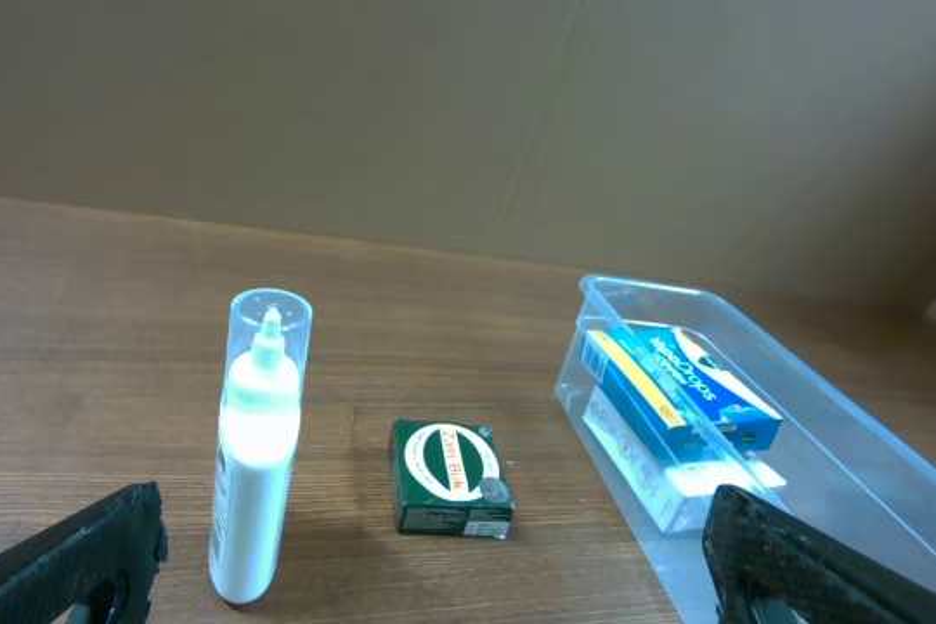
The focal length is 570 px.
Between the white bottle and the container near 865,491, which sits farther from the robot's fingertips?
Answer:
container
Does the green box near 455,501 have to move farther from or closer to the camera to get to the white bottle?
Answer:
closer
The white bottle doesn't move. Which direction in the frame, up or down, does the green box near 455,501 have to travel to reach it?
Answer:
up
Can you tell me if the green box near 455,501 is right or left of the container near 865,491 in this shot?
Answer:
left
